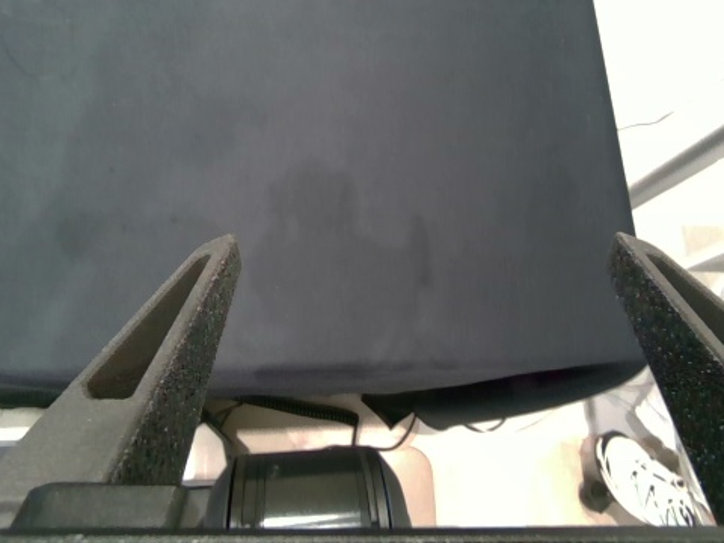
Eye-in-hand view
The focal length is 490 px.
nearer the camera? the spot at pixel (254,184) or the shoe near (644,483)

The closer one is the spot at pixel (254,184).

What's the distance from my viewpoint to the spot at pixel (18,392)? Round it.

It's roughly 32 centimeters from the lens.

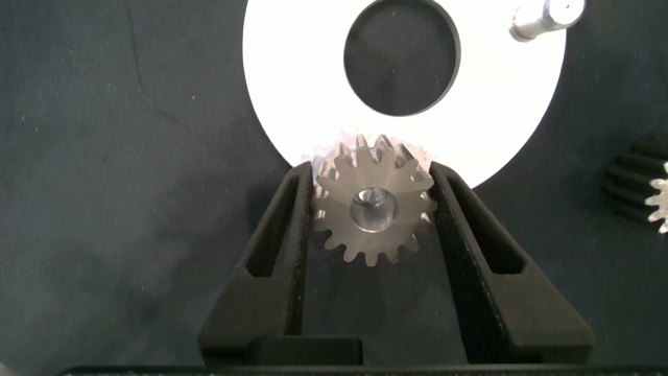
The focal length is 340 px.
nearer the camera? the gear near (373,212) or the spot at pixel (588,201)

The closer one is the gear near (373,212).

What's the distance from my viewpoint to the spot at pixel (271,182)? Round it.

It's roughly 17 centimeters from the lens.

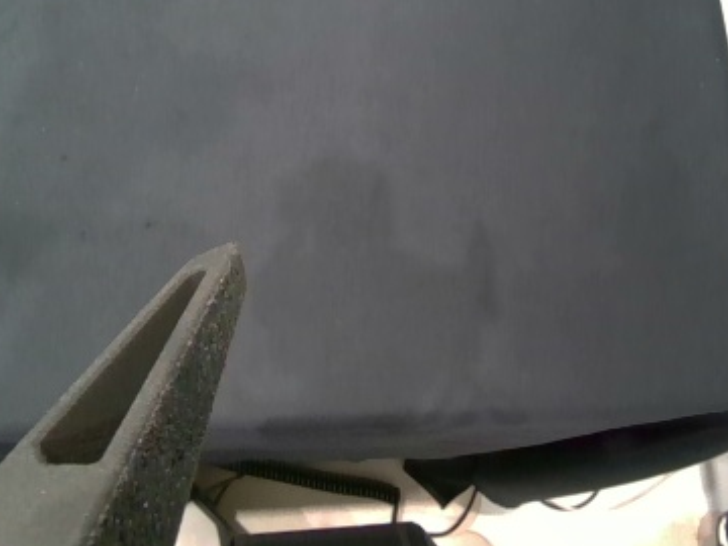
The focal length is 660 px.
nearer the camera? the spot at pixel (146,23) or the spot at pixel (21,460)

The closer one is the spot at pixel (21,460).

What's the distance from my viewpoint to the spot at pixel (395,59)? Round it.

It's roughly 40 centimeters from the lens.

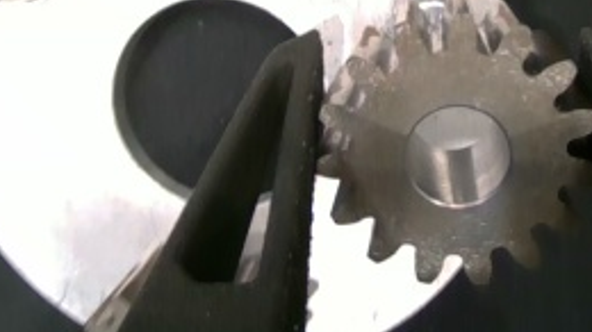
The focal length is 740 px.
nearer the camera? the spot at pixel (513,249) or the spot at pixel (14,221)

The closer one is the spot at pixel (513,249).

What's the distance from my viewpoint to the carrier pin near (424,10)? Round it.

It's roughly 10 centimeters from the lens.

